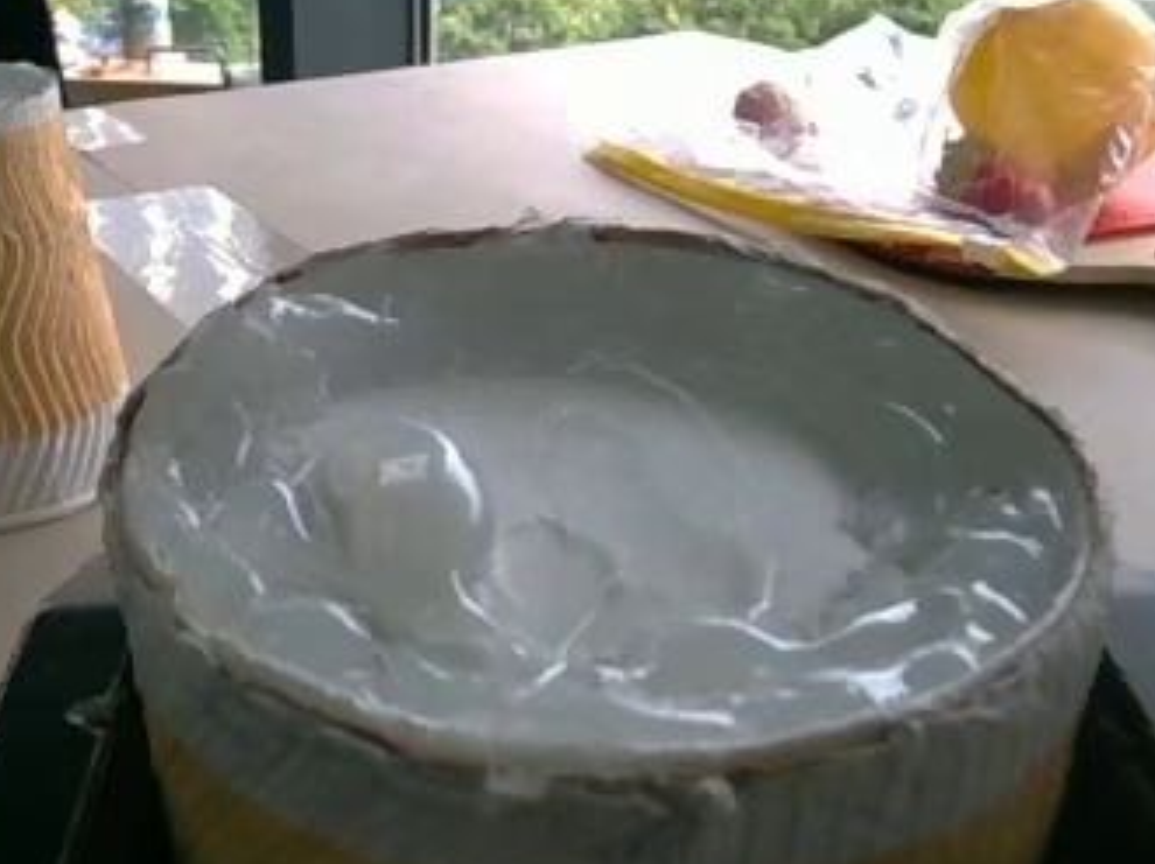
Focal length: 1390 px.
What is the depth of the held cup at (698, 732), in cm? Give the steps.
Real size ≈ 4.3 cm
Edges: (148, 732), (1076, 732)
Size in the image = 1076 - 148 = 928 px
Distance from the camera = focal length * real size / size in the image = 1390 * 4.3 / 928 = 6.4 cm
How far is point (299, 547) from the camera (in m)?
0.066
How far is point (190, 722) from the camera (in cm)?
6.2
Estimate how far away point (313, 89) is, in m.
0.706
